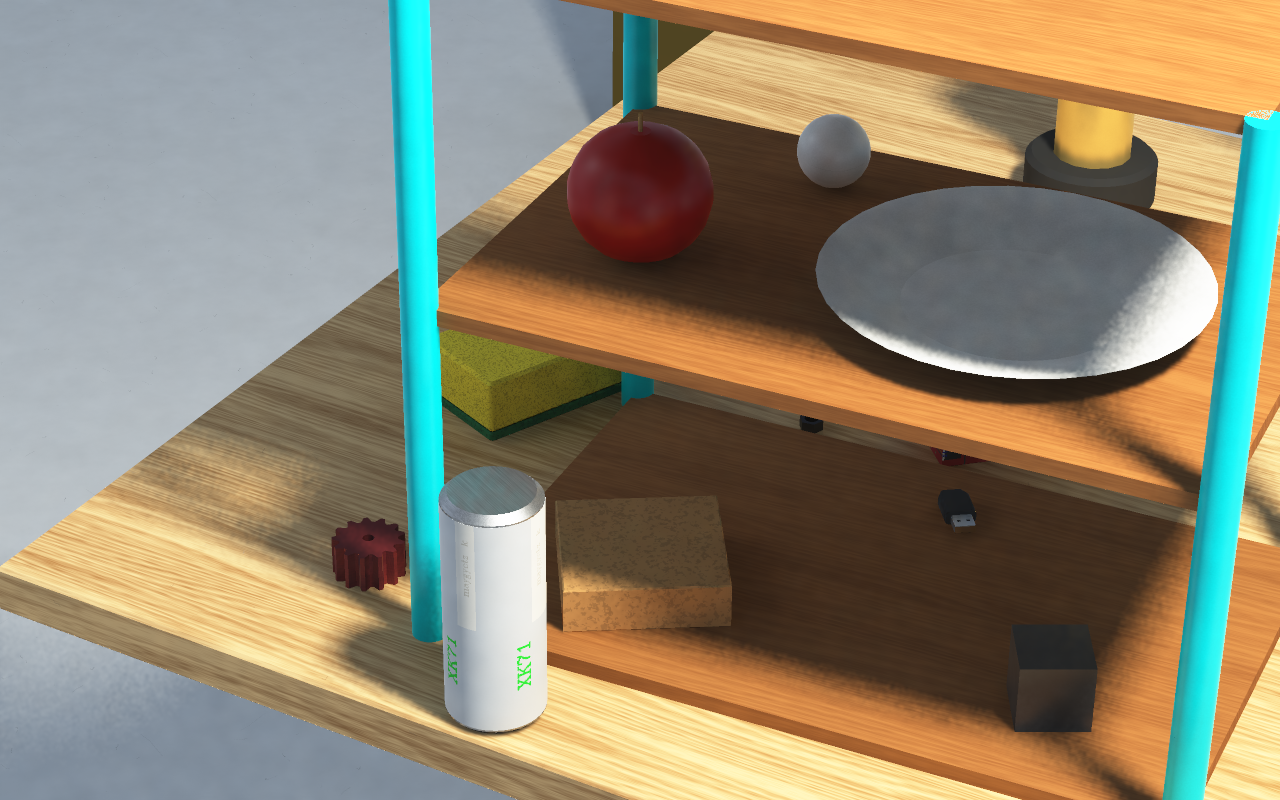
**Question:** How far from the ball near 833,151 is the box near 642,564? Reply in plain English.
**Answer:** Between the box near 642,564 and the ball near 833,151, the distance is 24 centimeters.

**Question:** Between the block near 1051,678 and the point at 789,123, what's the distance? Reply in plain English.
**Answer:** The estimated distance from the point at 789,123 to the block near 1051,678 is 73 centimeters.

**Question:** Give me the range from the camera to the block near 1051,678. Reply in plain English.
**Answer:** From the lens, the block near 1051,678 is about 154 centimeters away.

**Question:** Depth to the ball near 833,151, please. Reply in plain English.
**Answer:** The z-distance from the camera to the ball near 833,151 is 163 centimeters.

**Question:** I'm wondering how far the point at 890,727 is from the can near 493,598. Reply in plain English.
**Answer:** The point at 890,727 lies at a distance from the can near 493,598 of about 22 centimeters.

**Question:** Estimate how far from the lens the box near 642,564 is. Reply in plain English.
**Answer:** The distance from the camera to the box near 642,564 is 164 centimeters.

